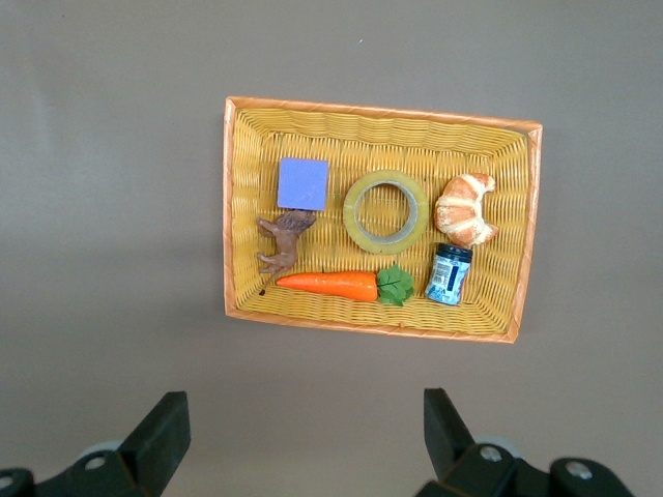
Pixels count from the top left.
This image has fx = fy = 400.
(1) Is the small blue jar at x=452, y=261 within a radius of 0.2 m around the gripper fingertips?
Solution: no
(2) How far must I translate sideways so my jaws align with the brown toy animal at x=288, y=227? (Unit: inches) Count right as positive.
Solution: -1.9
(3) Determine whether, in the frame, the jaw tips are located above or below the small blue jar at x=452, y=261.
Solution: below
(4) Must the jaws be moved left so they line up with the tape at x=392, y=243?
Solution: no
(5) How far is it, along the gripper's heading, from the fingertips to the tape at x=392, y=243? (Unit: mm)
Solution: 371
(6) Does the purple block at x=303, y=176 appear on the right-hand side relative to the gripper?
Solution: no
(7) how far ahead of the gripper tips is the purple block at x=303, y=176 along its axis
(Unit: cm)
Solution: 35.6
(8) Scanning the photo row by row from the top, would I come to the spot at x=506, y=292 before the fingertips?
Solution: yes
